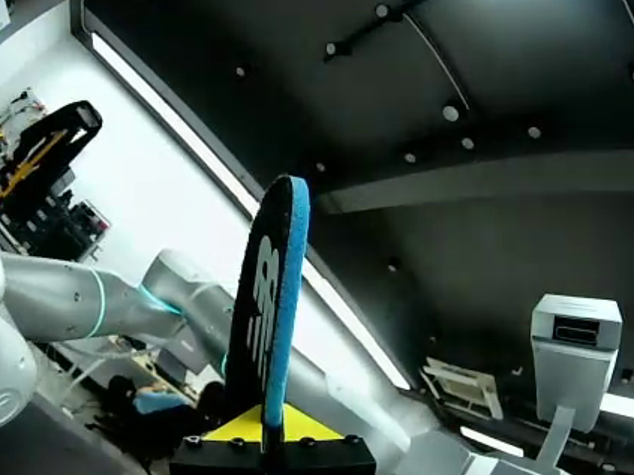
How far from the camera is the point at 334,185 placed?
3.13 m

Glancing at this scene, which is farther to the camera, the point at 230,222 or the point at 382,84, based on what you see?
the point at 230,222

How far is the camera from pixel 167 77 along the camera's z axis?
2571 millimetres

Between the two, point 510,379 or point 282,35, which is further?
point 510,379

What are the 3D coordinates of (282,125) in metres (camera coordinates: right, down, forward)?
(-0.338, -1.215, 3.249)

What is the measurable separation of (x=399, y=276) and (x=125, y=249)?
10.253 feet

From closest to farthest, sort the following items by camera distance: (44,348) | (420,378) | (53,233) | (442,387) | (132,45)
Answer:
1. (53,233)
2. (44,348)
3. (132,45)
4. (442,387)
5. (420,378)

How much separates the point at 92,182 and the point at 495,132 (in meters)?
3.29

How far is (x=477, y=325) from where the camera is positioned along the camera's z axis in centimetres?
323.4

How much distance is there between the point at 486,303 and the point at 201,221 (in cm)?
306.3

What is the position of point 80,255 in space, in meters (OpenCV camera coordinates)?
(-1.879, 0.077, 2.026)

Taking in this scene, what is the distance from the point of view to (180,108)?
2.61 m

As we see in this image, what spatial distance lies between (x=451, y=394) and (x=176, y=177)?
400.3 cm

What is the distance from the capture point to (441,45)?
167.7 cm

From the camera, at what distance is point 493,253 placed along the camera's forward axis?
255.2cm

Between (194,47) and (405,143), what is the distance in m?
2.28

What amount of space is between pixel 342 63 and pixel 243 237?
2.04 m

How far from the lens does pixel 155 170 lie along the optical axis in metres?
2.81

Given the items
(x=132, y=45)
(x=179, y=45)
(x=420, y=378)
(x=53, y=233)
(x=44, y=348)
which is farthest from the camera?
(x=420, y=378)

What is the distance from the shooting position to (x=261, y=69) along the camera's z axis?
2.84 meters

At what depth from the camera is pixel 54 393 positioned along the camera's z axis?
165.5 centimetres

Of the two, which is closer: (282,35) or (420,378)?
(282,35)

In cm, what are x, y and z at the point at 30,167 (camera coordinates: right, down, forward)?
(-201.8, -62.6, 156.2)
